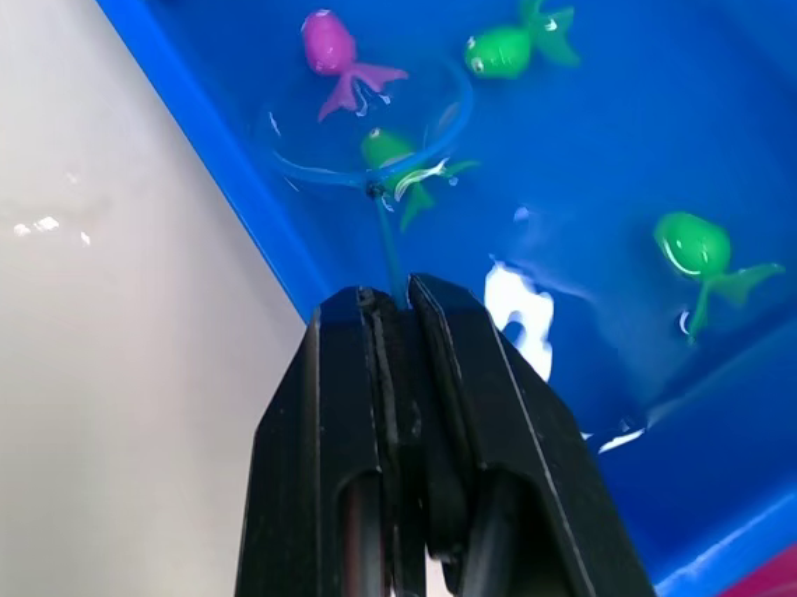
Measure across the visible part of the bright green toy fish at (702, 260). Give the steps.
Actual span ≈ 3.4 cm
Endpoints: (667, 215), (736, 303)
Span in pixels = √((736 − 667)² + (303 − 215)²) = 112 px
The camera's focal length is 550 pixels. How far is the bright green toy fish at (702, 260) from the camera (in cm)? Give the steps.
Depth = focal length × actual span ÷ span in pixels = 550 × 3.4 ÷ 112 = 16.7 cm
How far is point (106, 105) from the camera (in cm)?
23.6
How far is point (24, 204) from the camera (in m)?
0.236
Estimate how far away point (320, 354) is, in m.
0.068
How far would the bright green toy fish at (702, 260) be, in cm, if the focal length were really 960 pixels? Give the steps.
Depth = focal length × actual span ÷ span in pixels = 960 × 3.4 ÷ 112 = 29.1 cm
